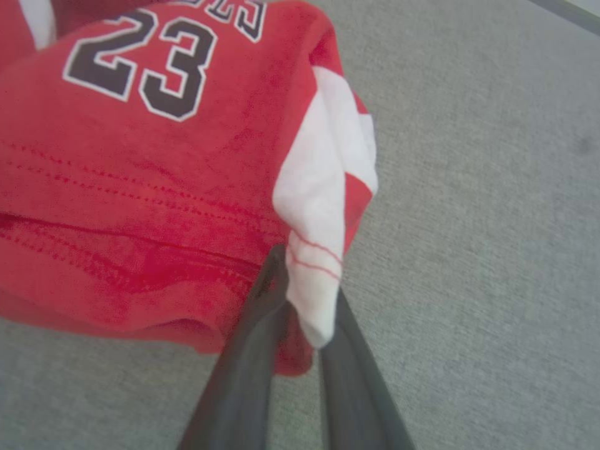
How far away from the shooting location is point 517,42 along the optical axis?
0.707 feet

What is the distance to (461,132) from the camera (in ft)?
0.583

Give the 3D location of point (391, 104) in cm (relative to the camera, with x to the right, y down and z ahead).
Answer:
(5.1, -6.8, 17.6)

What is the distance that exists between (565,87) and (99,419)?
0.321 m

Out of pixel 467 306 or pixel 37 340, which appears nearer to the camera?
pixel 37 340

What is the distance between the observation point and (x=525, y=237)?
164 mm

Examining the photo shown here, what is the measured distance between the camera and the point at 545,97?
0.657 ft

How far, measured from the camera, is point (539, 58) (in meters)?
0.214

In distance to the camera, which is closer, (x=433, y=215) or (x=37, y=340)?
(x=37, y=340)

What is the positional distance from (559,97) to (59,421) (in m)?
0.323

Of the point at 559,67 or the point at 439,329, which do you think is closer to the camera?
the point at 439,329

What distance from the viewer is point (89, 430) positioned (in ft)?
0.385

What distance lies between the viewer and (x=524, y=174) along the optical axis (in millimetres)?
176

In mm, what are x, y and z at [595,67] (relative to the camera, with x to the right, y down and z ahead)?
(214, -114, 224)

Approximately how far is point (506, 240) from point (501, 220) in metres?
0.010

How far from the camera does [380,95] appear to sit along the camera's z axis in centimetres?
17.7

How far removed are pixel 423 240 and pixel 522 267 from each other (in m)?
0.053

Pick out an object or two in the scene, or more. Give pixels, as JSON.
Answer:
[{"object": "garment", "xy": [104, 157]}]
